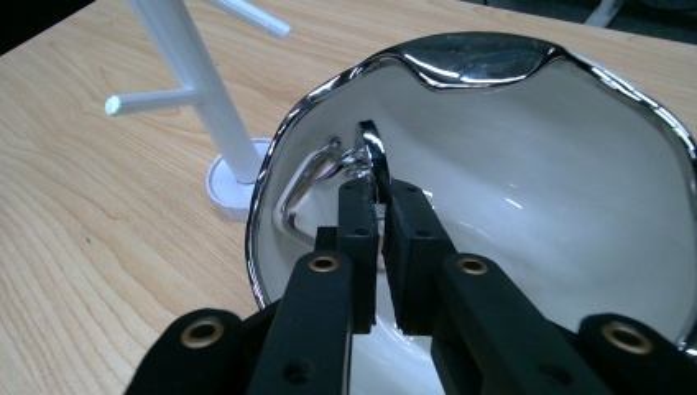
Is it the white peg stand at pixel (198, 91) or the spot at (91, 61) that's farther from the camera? The spot at (91, 61) lies farther out.
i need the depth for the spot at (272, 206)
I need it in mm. The depth is 104 millimeters.
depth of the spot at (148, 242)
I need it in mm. Approximately 229 millimeters.
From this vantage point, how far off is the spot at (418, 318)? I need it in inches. It's 3.1 inches away.
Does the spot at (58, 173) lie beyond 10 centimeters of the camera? Yes.
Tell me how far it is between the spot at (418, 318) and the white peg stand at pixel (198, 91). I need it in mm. Straight line: 146 millimeters.
